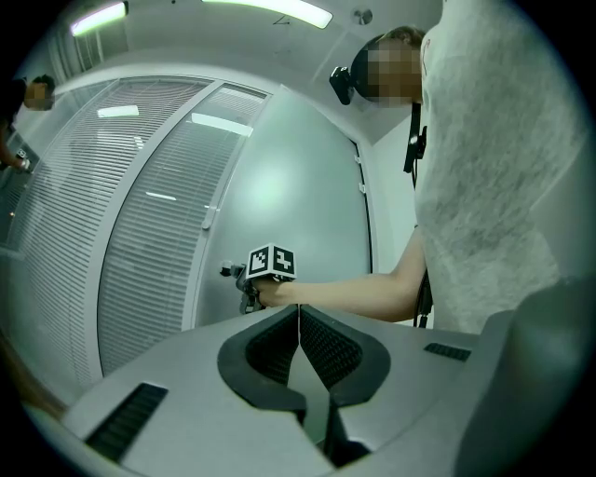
1. Distance between the door near <298, 177> and the spot at <252, 265> please
In cm, please.
59.9
2. Distance between the spot at <322, 252> and the spot at <376, 183> please
In cm, please.
82.5
3. Distance between the spot at <191, 316> and the spot at <398, 174> please
In cm, please.
156.7
4. Distance between the spot at <275, 277> and the spot at <235, 262> please
In cm, please.
31.1
5. Estimate depth: the door near <298, 177>. In cm, please.
73.1
6. Looking at this photo, what's the depth of the spot at <322, 252>? In cm, please.
68.5
7. distance from camera to the spot at <191, 316>? In cm, please.
39.5
8. What is the distance between the camera and the spot at <398, 174>? In cm, please.
96.9
